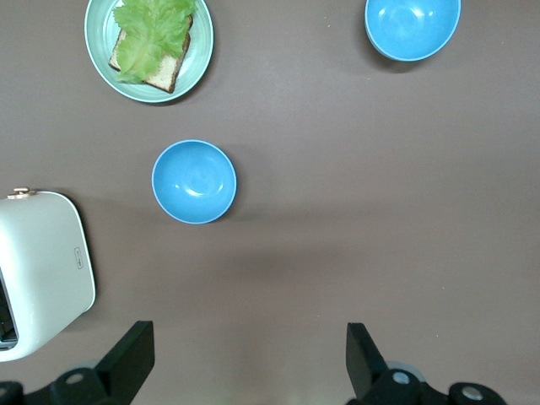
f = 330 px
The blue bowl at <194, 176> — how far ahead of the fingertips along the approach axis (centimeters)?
Estimated 40.2 cm.
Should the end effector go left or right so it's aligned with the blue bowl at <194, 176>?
Going by the photo, left.
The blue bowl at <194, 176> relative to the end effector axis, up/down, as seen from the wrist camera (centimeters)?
That's 7.7 cm up, gripper frame.
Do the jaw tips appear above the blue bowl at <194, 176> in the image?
No.
